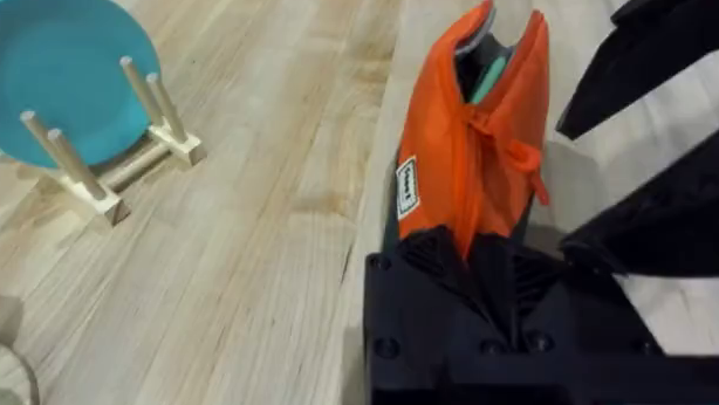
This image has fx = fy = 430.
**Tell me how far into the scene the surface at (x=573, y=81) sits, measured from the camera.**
Its depth is about 15.4 inches.

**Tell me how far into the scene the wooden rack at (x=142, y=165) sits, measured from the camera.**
Its depth is about 12.0 inches.

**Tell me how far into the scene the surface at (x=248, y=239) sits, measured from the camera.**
Its depth is about 11.0 inches.

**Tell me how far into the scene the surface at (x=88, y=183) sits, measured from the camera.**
Its depth is about 10.3 inches.

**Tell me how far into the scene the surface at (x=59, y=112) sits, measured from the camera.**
Its depth is about 10.4 inches.

